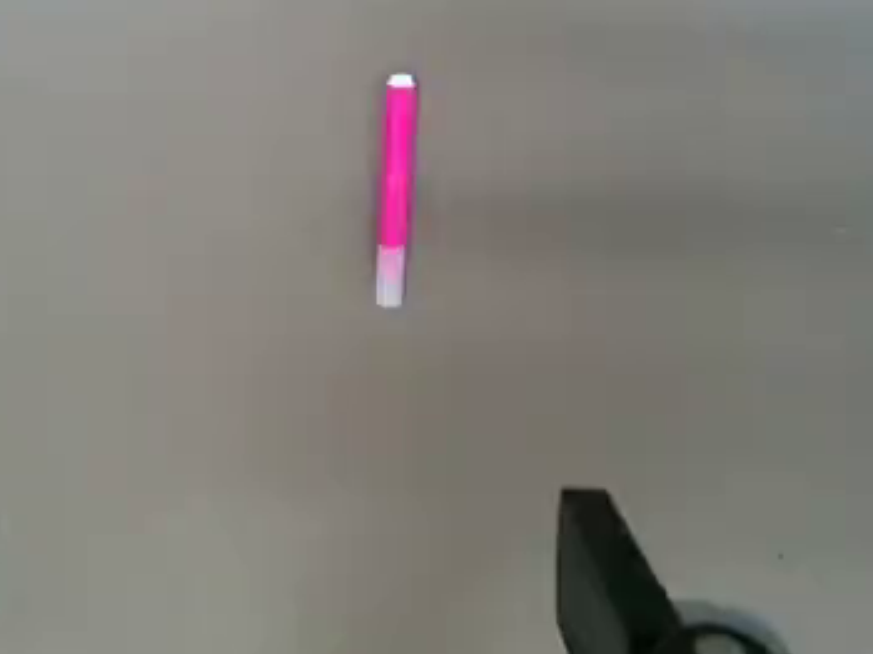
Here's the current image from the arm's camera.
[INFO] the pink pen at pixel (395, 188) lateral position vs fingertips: 3.7 cm right
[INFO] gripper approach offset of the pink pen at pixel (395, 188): 39.0 cm
